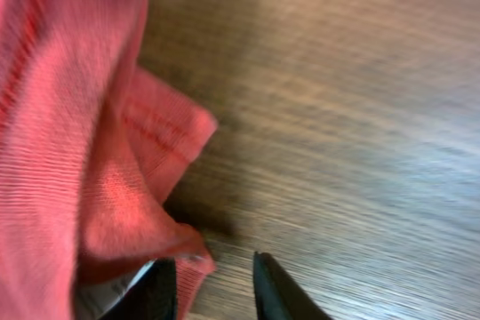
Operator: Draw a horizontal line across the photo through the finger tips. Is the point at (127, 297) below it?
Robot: Yes.
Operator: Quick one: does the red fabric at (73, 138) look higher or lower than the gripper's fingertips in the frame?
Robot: The red fabric at (73, 138) is higher in the frame.
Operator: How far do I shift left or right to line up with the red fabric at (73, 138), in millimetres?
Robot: About 49 mm left.
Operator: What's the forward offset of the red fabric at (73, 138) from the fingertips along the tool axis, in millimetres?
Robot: 18 mm in the pointing direction.
